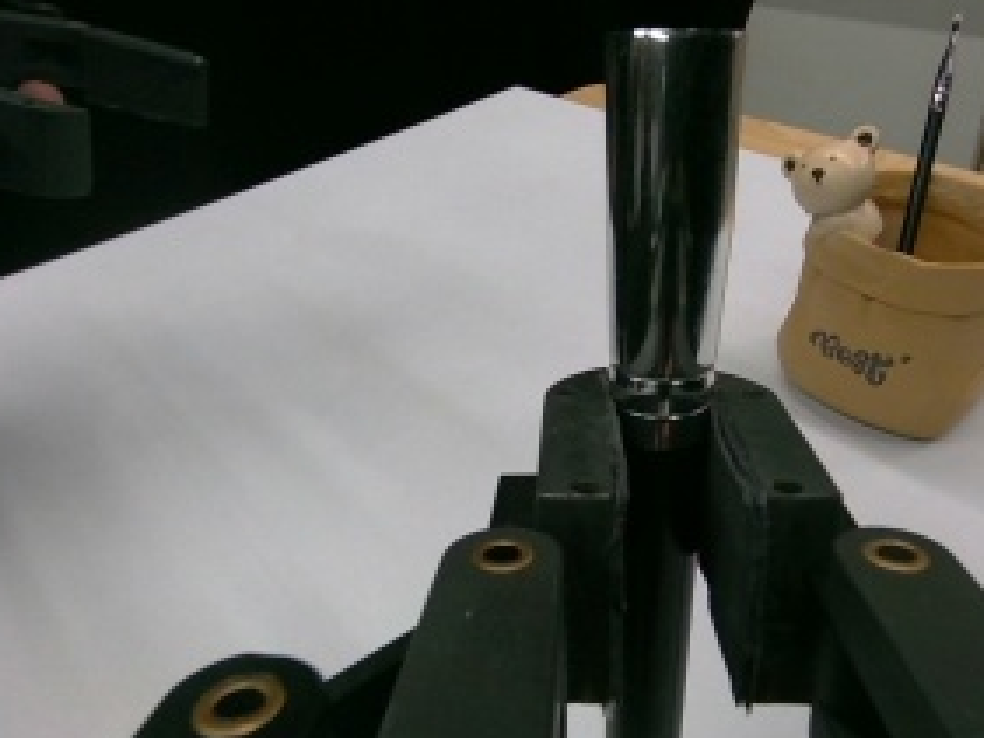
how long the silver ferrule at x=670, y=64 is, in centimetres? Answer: 3.8 cm
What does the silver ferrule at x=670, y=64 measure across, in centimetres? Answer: 1.1 cm
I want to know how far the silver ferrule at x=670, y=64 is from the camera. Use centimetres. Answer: 6.5 cm
